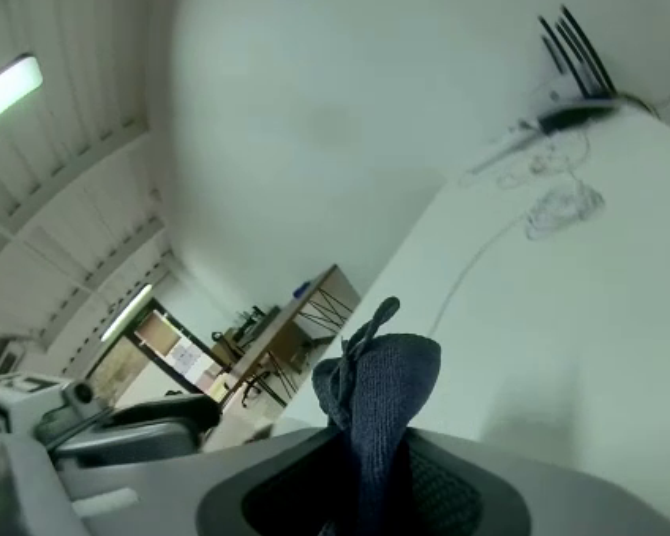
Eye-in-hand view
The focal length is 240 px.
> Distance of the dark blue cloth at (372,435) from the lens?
7.8 centimetres
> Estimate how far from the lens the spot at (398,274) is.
46.2 centimetres
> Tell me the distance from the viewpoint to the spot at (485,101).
56.6 centimetres
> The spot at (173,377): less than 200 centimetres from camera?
no
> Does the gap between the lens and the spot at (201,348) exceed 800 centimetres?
no
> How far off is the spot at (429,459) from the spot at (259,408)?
290.9 centimetres
